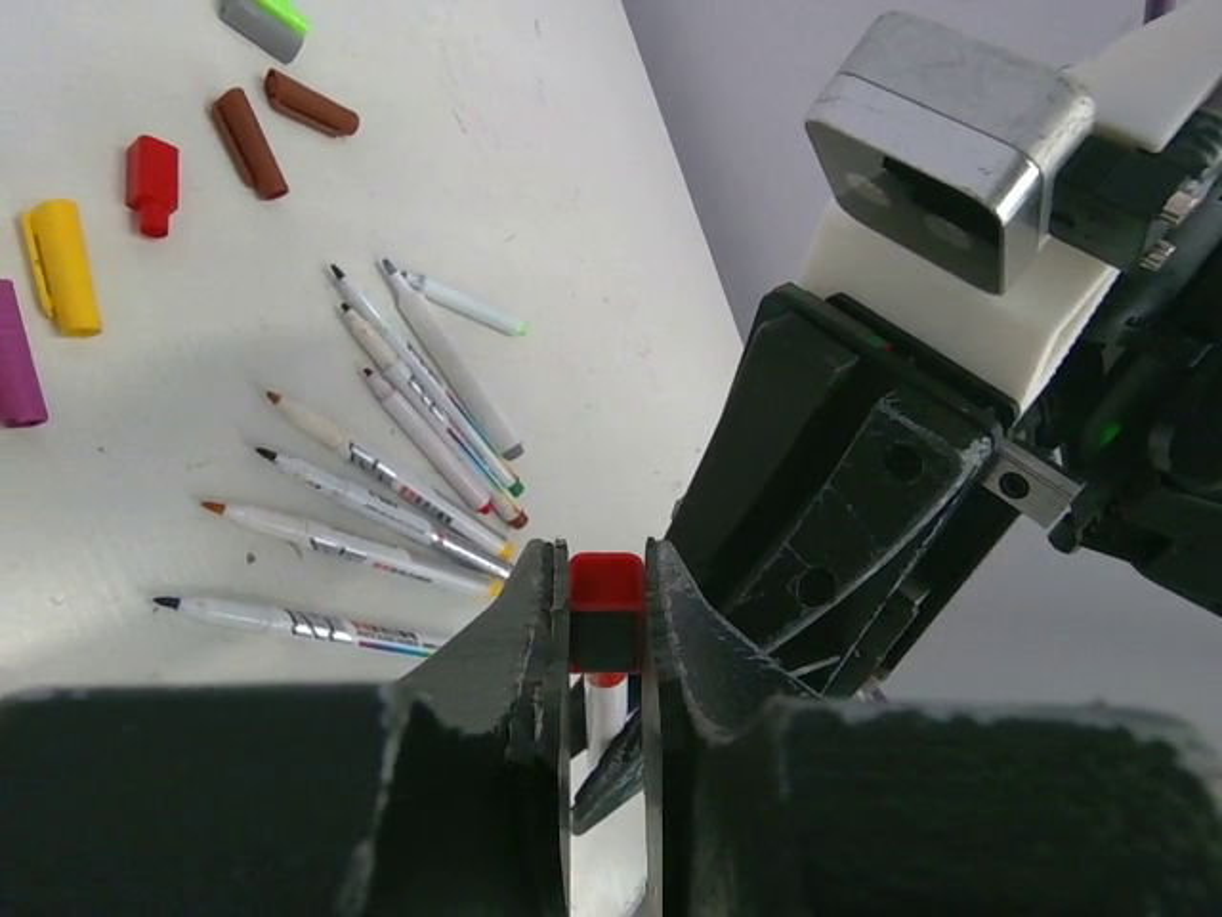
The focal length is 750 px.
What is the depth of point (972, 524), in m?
0.17
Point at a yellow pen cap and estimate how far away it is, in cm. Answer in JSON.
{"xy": [52, 230], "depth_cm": 22.6}
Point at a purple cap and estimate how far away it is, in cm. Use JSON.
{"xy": [23, 409], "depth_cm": 20.8}
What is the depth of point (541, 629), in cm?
9.7
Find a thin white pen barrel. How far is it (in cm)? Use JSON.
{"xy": [413, 306], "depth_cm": 34.2}
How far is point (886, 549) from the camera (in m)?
0.15
